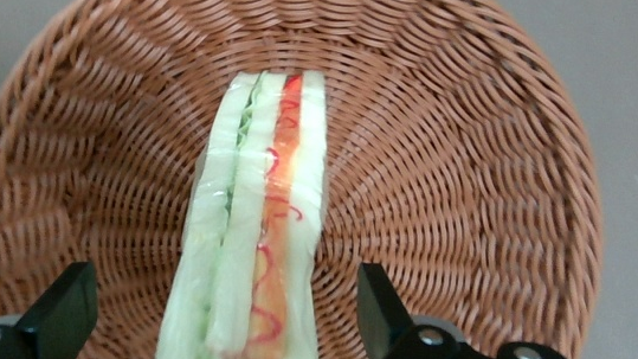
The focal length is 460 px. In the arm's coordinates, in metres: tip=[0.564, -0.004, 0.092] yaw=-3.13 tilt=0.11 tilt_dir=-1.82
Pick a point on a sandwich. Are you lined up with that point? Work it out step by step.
Sandwich: pixel (256, 236)
Where the gripper would land: (230, 271)
Gap right in the image ≈ 0.010 m
Gap up in the image ≈ 0.013 m
Image right, in the arm's axes = (cos(yaw), sin(yaw)) = (cos(-3.13), sin(-3.13)) = (-1.000, -0.012)
Image up, in the arm's axes = (-sin(yaw), cos(yaw)) = (0.012, -1.000)
Move = gap right · image right + gap up · image up = 0.010 · (-1.000, -0.012) + 0.013 · (0.012, -1.000) = (-0.010, -0.013) m
Goal = tip + move = (0.564, -0.004) + (-0.010, -0.013) = (0.554, -0.017) m
Distance to move = √((-0.010)² + (-0.013)²) = 0.016 m
Lined up (within 0.02 m)? 0.016 < 0.02, so yes
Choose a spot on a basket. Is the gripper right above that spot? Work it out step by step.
Basket: pixel (451, 141)
Where the gripper would land: (230, 271)
Gap right in the image ≈ 0.118 m
Gap up in the image ≈ 0.037 m
Image right, in the arm's axes = (cos(yaw), sin(yaw)) = (cos(-3.13), sin(-3.13)) = (-1.000, -0.012)
Image up, in the arm's axes = (-sin(yaw), cos(yaw)) = (0.012, -1.000)
Move = gap right · image right + gap up · image up = 0.118 · (-1.000, -0.012) + 0.037 · (0.012, -1.000) = (-0.118, -0.038) m
Goal = tip + move = (0.564, -0.004) + (-0.118, -0.038) = (0.446, -0.042) m
Distance to move = √((-0.118)² + (-0.038)²) = 0.124 m
Lined up (within 0.02 m)? 0.124 ≥ 0.02, so no
